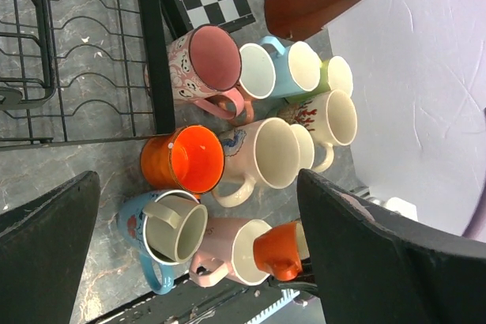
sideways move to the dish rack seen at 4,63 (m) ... 0.211 to the left
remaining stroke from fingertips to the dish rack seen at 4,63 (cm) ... 21.5
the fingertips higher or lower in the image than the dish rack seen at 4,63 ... lower
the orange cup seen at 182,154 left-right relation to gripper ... left
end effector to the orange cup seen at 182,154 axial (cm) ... 20.2
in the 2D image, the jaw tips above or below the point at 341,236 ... above
